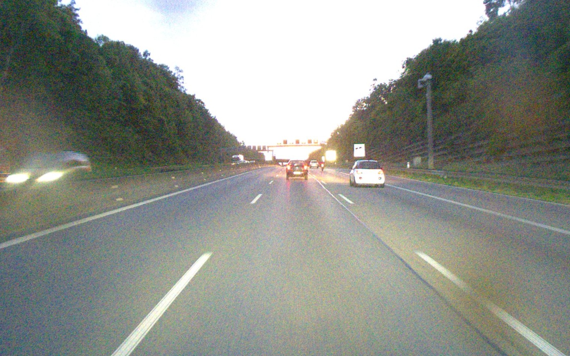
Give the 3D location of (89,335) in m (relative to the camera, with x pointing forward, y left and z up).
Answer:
(5.80, 1.70, -1.31)

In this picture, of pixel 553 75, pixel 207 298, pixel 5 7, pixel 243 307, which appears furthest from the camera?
pixel 5 7

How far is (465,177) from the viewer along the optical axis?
4345 cm

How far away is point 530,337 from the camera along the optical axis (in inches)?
219

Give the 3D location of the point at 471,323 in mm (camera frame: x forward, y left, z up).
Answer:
(6141, -1768, -1308)

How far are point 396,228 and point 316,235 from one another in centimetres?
227

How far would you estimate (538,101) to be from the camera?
40090mm

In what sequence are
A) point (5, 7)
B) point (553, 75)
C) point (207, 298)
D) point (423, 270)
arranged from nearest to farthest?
point (207, 298)
point (423, 270)
point (553, 75)
point (5, 7)

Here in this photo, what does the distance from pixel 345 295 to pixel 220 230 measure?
7088mm

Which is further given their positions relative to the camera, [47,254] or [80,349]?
[47,254]

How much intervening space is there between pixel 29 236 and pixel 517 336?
1011cm

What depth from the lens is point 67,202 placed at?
16.9 metres

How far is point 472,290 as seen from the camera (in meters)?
7.63

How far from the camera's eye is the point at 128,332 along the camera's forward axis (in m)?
5.85

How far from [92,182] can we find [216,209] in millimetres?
3669

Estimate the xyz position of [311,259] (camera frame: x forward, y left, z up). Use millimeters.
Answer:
(9870, -406, -1167)

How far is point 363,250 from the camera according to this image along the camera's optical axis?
10971 mm

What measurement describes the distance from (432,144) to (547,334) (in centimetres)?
6272

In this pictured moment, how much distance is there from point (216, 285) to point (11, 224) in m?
7.15

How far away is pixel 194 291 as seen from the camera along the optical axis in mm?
7659

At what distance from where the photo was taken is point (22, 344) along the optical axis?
18.1ft

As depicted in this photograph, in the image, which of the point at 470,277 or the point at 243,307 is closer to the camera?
the point at 243,307

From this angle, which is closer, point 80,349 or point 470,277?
point 80,349
